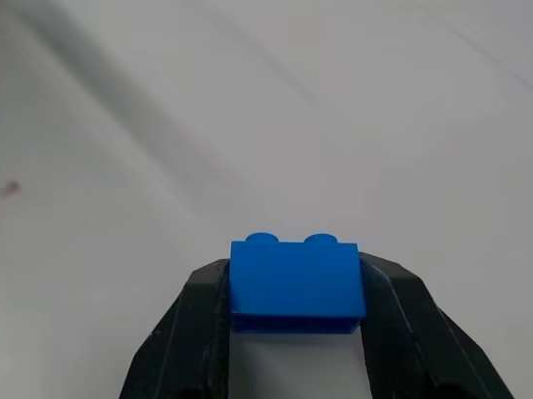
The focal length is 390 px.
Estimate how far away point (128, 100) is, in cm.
15.2
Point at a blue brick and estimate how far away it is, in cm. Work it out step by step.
Position in the image: (296, 279)
Edges: (297, 242), (297, 332)
Apparent size = 332 - 242 = 90 px
True size ~ 2.1 cm
Depth = focal length * true size / apparent size = 390 * 2.1 / 90 = 9.1 cm
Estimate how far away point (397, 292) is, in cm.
7.2
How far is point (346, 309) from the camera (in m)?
0.083
